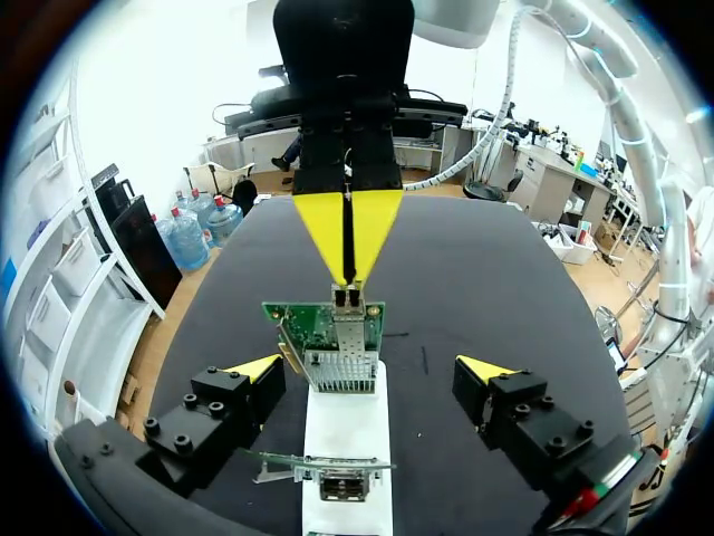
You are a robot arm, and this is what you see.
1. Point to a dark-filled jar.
Not visible
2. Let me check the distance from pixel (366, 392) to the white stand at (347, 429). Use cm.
4.2
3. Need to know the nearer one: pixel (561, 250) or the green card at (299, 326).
green card at (299, 326)
